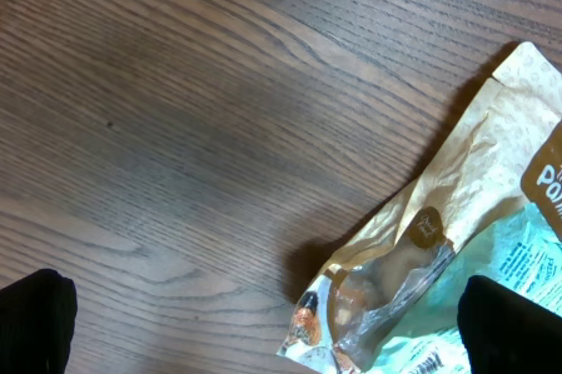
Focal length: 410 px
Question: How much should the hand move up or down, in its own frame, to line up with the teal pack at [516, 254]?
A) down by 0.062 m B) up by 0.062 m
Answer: A)

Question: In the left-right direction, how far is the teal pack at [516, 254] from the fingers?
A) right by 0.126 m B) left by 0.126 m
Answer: A)

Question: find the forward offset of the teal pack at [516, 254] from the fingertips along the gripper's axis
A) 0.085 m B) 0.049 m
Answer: A)

